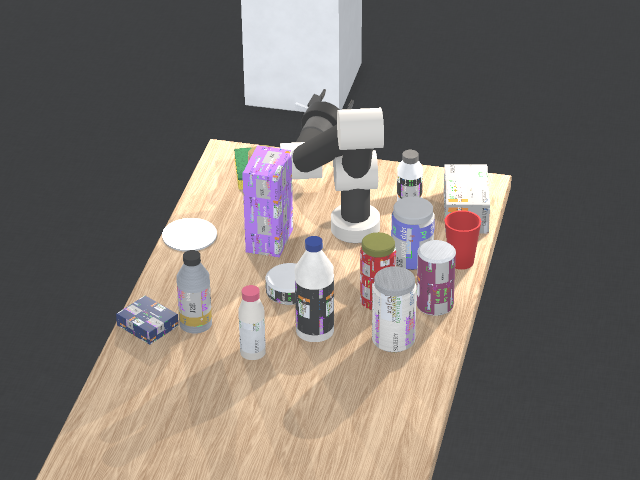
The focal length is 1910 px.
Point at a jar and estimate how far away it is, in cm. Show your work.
Location: (411, 229)
Endpoints: (391, 233), (433, 233)
Span in pixels = 433 - 391 = 42 px
Actual span: about 7.5 cm
Depth = focal length * actual span / span in pixels = 1910 * 7.5 / 42 = 341.1 cm
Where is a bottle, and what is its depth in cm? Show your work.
Location: (314, 293)
Endpoints: (295, 289), (333, 289)
Span in pixels = 333 - 295 = 38 px
Actual span: about 6.5 cm
Depth = focal length * actual span / span in pixels = 1910 * 6.5 / 38 = 326.7 cm
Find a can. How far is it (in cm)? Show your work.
Location: (435, 277)
Endpoints: (435, 315), (436, 240)
Span in pixels = sqrt((436 - 435)^2 + (315 - 240)^2) = 75 px
Actual span: about 13.3 cm
Depth = focal length * actual span / span in pixels = 1910 * 13.3 / 75 = 338.7 cm
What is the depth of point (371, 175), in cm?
345.6
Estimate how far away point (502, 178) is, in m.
3.698
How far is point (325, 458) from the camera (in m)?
3.061
